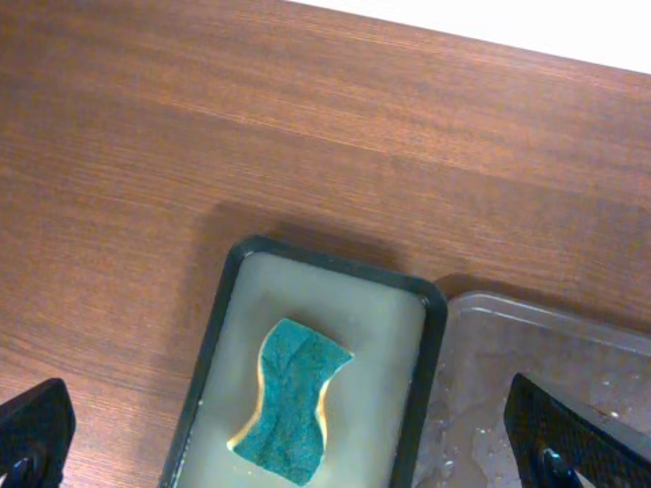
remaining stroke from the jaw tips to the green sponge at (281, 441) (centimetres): 17
